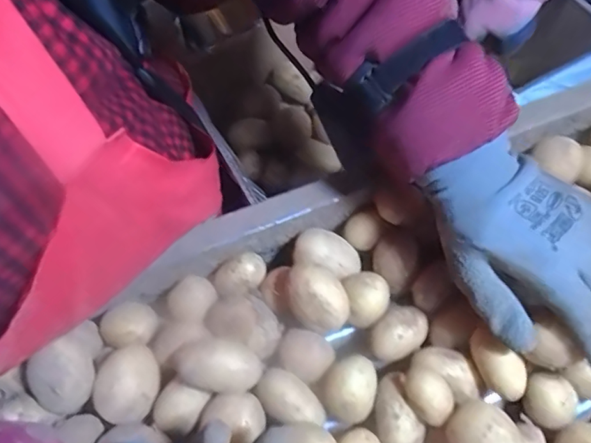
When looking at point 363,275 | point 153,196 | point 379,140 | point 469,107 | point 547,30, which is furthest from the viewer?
point 547,30

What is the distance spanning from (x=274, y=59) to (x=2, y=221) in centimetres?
50.4

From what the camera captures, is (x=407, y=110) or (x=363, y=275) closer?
(x=407, y=110)

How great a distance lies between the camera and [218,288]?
1.363 ft

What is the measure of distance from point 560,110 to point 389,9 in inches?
9.17

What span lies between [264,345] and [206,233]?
0.100m

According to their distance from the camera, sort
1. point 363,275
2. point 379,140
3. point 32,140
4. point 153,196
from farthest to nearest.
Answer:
point 363,275 → point 379,140 → point 153,196 → point 32,140

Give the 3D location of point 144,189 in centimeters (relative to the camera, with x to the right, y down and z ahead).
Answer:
(-7.9, -1.7, 26.9)

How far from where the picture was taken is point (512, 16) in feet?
1.913

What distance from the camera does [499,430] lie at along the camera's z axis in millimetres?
324

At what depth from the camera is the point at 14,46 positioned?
0.169 m

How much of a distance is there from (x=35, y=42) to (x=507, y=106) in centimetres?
27.7

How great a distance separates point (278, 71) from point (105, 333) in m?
0.392

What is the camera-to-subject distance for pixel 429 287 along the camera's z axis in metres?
0.404

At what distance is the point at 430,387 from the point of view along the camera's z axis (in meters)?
0.348

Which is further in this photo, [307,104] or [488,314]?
[307,104]

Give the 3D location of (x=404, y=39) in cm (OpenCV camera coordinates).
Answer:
(6.9, -11.6, 32.6)

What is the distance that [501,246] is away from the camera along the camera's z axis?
32.2cm

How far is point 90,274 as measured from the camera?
266 mm

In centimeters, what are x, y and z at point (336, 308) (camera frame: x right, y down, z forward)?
(3.0, 6.4, 37.6)

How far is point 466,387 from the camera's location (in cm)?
37.0

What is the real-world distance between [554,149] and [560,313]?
200 millimetres

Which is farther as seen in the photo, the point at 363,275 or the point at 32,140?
the point at 363,275
